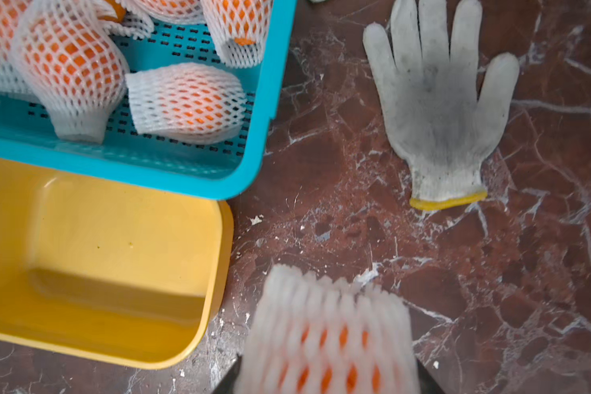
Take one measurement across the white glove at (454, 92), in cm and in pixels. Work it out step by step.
Physical size ≈ 14.7 cm
Edge pixels: (382, 111), (517, 76)
Size in the image = √((517 − 382)² + (111 − 76)²) = 139 px
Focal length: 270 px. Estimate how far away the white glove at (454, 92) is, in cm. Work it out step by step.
Distance = focal length × physical size ÷ size in the image = 270 × 14.7 ÷ 139 = 28.6 cm
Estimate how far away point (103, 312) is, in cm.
29.2
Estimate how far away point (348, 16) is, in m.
0.300
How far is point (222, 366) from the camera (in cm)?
29.6
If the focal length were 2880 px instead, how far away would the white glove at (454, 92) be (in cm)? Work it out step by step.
Distance = focal length × physical size ÷ size in the image = 2880 × 14.7 ÷ 139 = 304.6 cm
